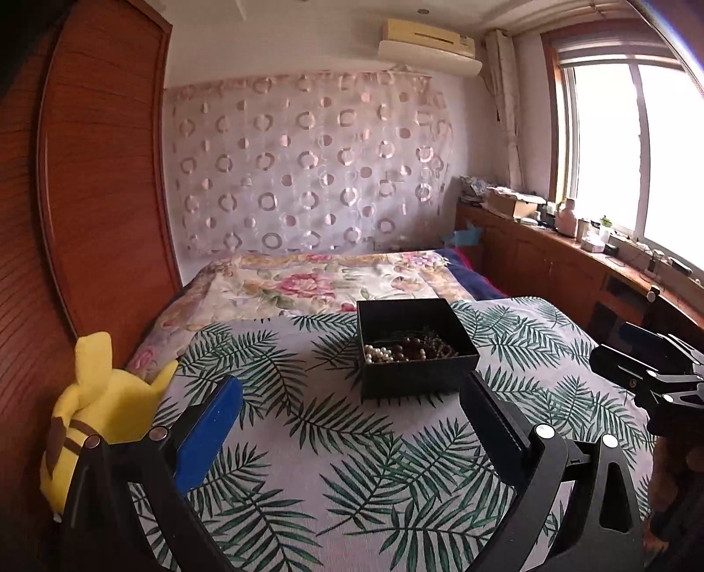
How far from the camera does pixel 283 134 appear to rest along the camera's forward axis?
1.712 metres

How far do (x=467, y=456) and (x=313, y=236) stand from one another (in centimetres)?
206.7

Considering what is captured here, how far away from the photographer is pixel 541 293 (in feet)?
4.416

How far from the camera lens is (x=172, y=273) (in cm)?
112.4

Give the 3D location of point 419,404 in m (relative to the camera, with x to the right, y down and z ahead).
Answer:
(0.076, 0.116, 0.278)

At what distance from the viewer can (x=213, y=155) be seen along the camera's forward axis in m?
1.669

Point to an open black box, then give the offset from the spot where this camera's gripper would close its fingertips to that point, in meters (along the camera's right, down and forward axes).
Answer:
[416, 379], offset (0.069, 0.049, 0.142)

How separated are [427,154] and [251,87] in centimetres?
151.2

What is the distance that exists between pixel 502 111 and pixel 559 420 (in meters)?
2.353

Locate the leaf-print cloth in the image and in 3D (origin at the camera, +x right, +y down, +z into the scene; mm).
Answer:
(334, 458), at (-16, 149, 223)

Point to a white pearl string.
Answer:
[380,353]

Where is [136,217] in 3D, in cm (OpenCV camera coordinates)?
(-85.6, -32.9, 78.8)

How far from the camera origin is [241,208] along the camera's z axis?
6.282 feet

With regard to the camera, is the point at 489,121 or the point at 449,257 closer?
the point at 449,257

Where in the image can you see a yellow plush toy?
(101, 410)

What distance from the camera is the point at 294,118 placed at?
166.5 centimetres

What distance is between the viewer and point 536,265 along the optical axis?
1366 mm

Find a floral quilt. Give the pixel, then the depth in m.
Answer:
[326,281], 1.248 m

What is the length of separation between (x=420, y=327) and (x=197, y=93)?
2.333 m

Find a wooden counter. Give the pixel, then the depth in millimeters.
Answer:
(572, 264), 1079 millimeters

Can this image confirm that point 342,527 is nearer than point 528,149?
Yes

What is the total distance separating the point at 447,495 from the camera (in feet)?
0.592

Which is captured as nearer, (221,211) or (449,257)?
(449,257)
